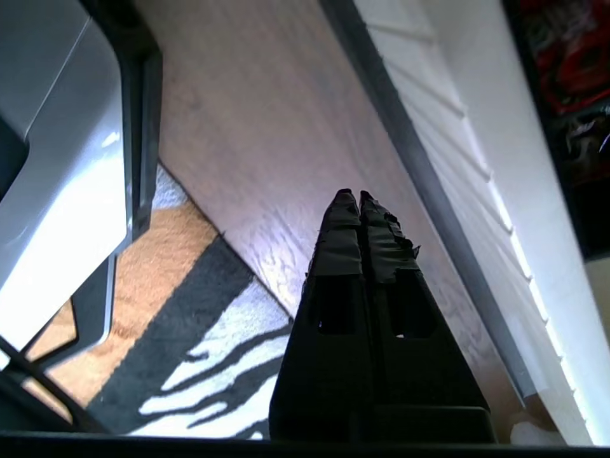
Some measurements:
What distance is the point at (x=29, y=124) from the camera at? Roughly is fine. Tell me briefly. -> Roughly 11 in.
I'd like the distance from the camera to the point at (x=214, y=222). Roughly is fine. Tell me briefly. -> About 23 in.
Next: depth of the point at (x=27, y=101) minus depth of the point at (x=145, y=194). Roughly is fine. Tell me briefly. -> Around -3 in, I think.
